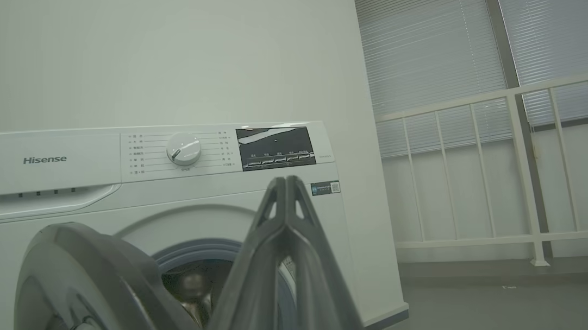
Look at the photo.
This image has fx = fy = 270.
Operator: What is the true 3D distance from the spot at pixel <570, 244> to the spot at pixel <167, 27>?
Robot: 2.43 meters
Operator: Does the spot at pixel <7, 223> or the spot at pixel <169, 11> sit farther from the camera?
Robot: the spot at pixel <169, 11>
Operator: Give the depth of the spot at pixel <167, 27> relative to the camera.
Robot: 1.04 meters
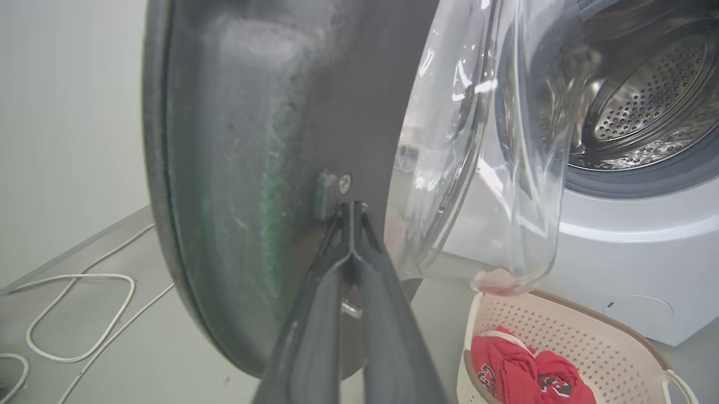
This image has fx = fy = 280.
Operator: What is the true 3D distance from the spot at pixel <595, 30> to the spot at pixel <622, 23>?
Robot: 0.05 meters
Operator: Does the spot at pixel <572, 226> or the spot at pixel <622, 23> sit farther from the camera?
Robot: the spot at pixel <622, 23>
Operator: Give the depth of the spot at pixel <57, 343> relative to the camera.
Robot: 0.55 meters
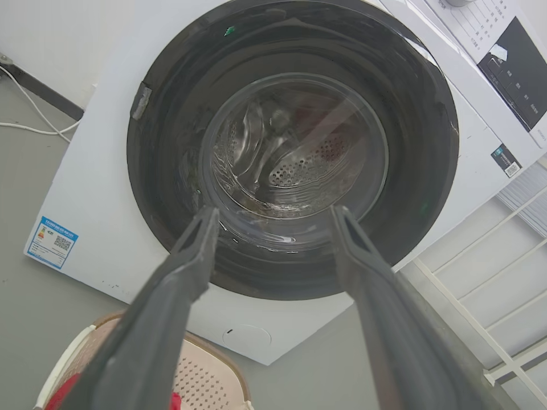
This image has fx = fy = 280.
Operator: What is the true 3D distance from the white railing seen at <542, 256> to the door seen at <166, 147>?
Robot: 2.01 meters
Operator: Does the spot at pixel <159, 93> or the white railing seen at <542, 256> sit farther from the camera?
Robot: the white railing seen at <542, 256>
Operator: Give the depth of the door seen at <166, 147> relative to the camera.
Robot: 0.41 meters
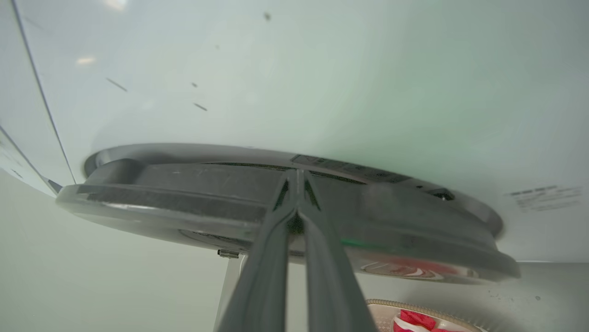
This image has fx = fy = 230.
Operator: What is the true 3D distance from the spot at pixel <141, 67> to the spot at pixel <164, 61>?
Robot: 0.01 meters
Operator: Give the depth of the spot at pixel <361, 72> relative to the camera.
Robot: 0.07 meters
